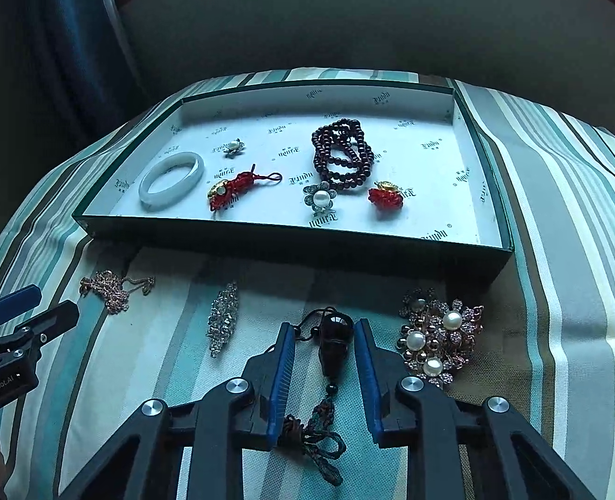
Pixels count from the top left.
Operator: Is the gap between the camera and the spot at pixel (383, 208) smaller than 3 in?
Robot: No.
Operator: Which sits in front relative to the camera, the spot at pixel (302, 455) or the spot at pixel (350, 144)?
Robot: The spot at pixel (302, 455).
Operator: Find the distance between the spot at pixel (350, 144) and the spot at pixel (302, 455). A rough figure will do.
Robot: 9 in.
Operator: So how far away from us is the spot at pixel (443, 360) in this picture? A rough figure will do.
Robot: 5 in.
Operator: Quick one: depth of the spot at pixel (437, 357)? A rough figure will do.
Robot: 5 in.
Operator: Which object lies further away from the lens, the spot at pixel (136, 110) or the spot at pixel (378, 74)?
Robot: The spot at pixel (136, 110).
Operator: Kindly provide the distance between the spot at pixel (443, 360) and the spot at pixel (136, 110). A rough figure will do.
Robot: 40 in.
